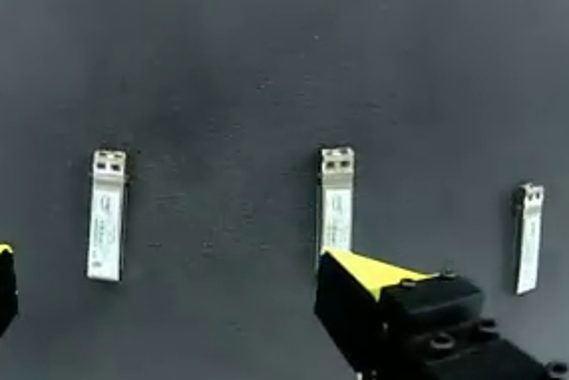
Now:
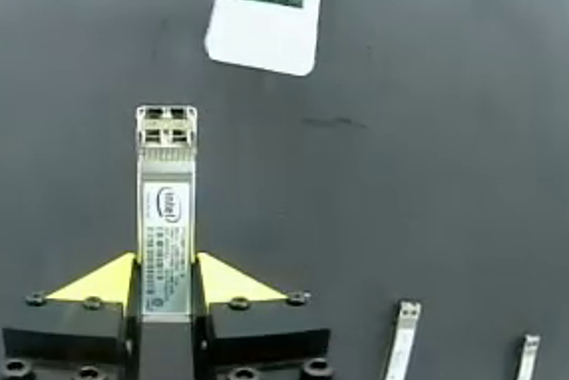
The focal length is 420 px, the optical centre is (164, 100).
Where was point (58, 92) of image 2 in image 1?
out of view
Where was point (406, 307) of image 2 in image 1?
[331, 157]
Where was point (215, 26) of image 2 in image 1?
out of view
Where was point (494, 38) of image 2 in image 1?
out of view
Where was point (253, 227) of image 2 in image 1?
[89, 76]
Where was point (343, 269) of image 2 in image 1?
[223, 113]
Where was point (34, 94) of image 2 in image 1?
out of view
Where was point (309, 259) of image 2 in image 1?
[171, 106]
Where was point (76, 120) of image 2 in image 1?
out of view
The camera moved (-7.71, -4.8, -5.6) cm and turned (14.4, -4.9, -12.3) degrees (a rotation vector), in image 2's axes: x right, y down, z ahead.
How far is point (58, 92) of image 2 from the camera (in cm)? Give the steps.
Match in image 1: out of view, so can't triangulate
Depth ~ 31.4 cm
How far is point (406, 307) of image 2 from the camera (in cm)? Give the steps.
Match in image 1: (331, 157)
Lens distortion: too large to triangulate
Depth ~ 20.5 cm
